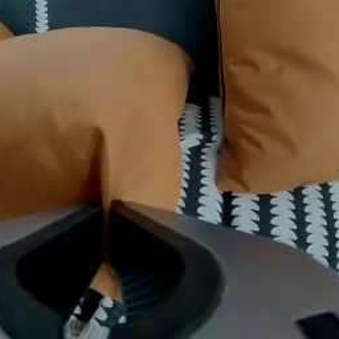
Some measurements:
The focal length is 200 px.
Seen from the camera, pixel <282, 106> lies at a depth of 292 mm.
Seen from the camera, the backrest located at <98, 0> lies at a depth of 349 mm.
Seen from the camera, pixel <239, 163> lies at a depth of 335 mm.
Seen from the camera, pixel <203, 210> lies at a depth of 330 mm.
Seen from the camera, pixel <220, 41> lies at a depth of 318 mm.
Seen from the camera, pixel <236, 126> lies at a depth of 330 mm.
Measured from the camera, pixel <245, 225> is 327 mm away.
